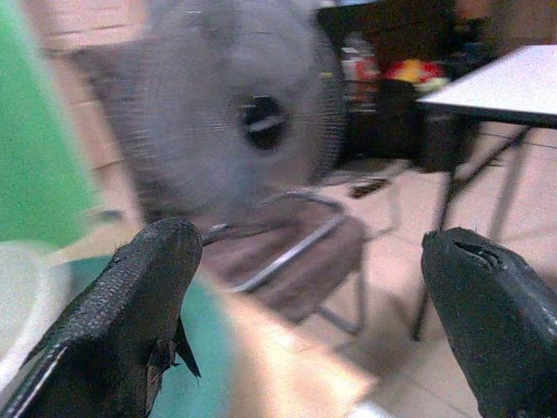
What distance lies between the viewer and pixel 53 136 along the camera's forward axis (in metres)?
0.321

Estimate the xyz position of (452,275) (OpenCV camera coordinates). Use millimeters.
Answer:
(41, 16, 85)

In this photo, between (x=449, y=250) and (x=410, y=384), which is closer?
(x=449, y=250)

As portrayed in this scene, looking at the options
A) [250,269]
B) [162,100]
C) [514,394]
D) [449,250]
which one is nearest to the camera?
[514,394]

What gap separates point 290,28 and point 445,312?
61.2 centimetres

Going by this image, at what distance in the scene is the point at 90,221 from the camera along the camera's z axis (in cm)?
36.3

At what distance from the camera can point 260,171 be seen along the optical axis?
0.651 m

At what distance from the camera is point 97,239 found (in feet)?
1.192

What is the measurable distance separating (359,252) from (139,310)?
0.798 m

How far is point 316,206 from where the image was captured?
86.7 cm

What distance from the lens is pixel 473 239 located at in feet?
0.278

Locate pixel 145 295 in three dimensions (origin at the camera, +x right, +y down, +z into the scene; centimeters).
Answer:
(-2.6, 1.7, 6.8)

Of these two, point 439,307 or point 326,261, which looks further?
point 326,261

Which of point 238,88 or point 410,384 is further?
point 410,384

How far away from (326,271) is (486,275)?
70.6 cm

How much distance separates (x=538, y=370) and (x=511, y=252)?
0.026m

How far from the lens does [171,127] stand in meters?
0.577

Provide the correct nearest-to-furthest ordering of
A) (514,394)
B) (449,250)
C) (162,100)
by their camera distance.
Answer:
(514,394), (449,250), (162,100)

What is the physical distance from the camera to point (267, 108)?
0.600 metres

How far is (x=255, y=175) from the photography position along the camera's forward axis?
0.657 m

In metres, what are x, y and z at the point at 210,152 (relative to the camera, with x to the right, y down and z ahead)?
(-0.120, -0.097, 0.609)

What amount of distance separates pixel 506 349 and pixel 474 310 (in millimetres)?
11

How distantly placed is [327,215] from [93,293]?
78.4cm
